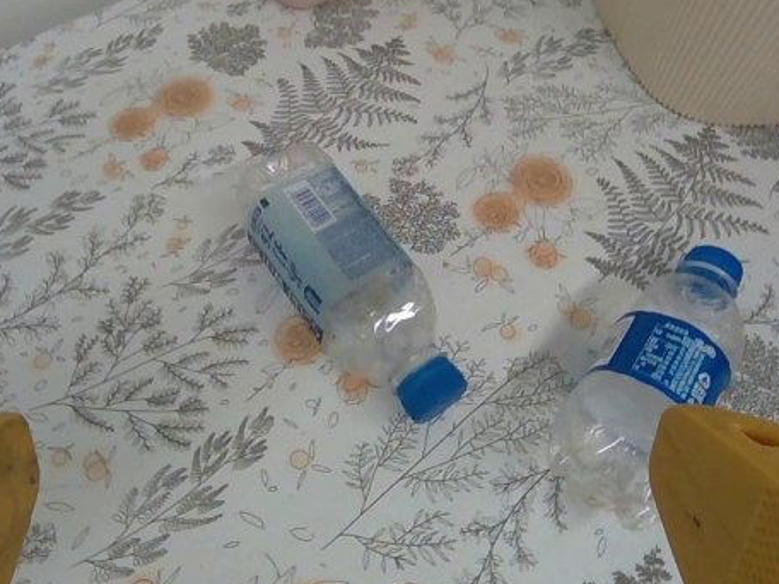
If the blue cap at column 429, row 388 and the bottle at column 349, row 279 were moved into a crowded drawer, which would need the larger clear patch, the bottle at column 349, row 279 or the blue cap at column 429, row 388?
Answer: The bottle.
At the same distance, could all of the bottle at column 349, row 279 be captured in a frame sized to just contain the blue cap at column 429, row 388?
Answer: No.
